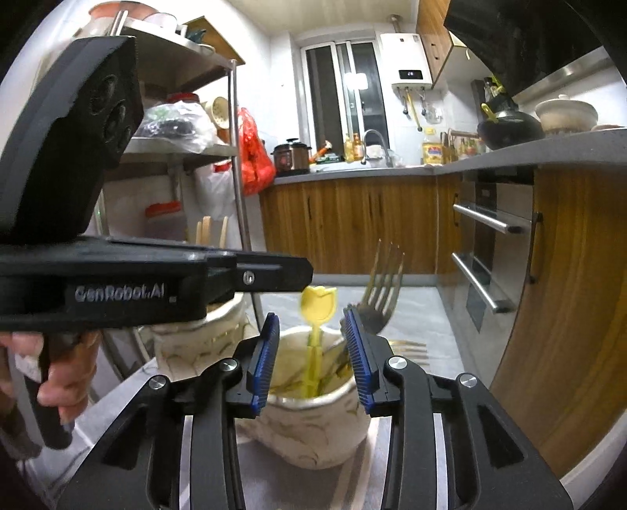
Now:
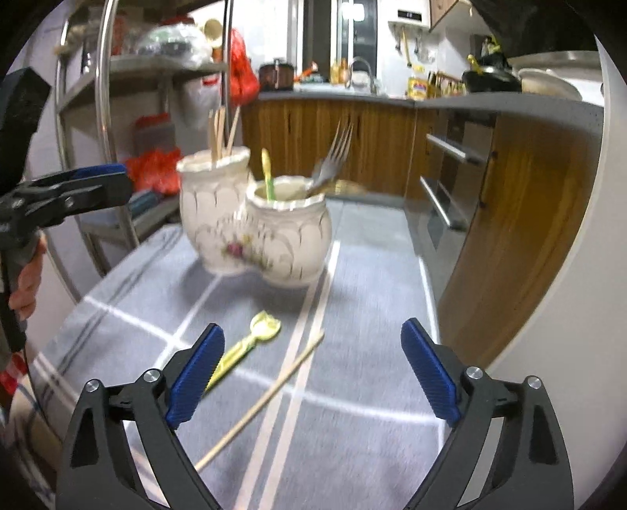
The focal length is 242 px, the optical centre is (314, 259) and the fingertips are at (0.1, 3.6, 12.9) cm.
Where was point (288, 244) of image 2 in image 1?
[309, 444]
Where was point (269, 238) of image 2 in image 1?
[281, 435]
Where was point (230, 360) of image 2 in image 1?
out of view
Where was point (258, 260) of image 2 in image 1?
[268, 447]
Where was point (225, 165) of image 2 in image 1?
[206, 323]
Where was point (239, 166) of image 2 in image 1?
[225, 319]
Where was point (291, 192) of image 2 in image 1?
[309, 359]
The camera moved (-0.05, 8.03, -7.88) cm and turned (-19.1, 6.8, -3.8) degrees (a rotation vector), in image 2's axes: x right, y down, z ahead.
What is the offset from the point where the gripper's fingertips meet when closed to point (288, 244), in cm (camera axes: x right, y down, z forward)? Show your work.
In image 1: (309, 444)
Lens distortion: too large to triangulate
Depth by eye ~ 21.9 cm
Right of the camera = (x - centre x) * depth / focal length = (288 - 314) * 21.9 / 242 = -2.4 cm
Down from the camera = (y - centre y) * depth / focal length = (244 - 259) * 21.9 / 242 = -1.4 cm
Offset = (right, down, depth) - fingertips = (-2.4, -1.4, 21.9) - (0.1, 3.6, 12.9) = (-2.5, -5.0, 9.0) cm
Between the fingers? no
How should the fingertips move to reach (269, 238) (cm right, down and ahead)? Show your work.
In image 1: (281, 435)
Lens distortion: too large to triangulate
Depth by eye ~ 21.9 cm
Right of the camera ~ -4.2 cm
Down from the camera ~ -2.0 cm
Offset = (right, down, depth) - fingertips = (-4.2, -2.0, 21.9) - (0.1, 3.6, 12.9) = (-4.3, -5.6, 9.0) cm
Between the fingers? no
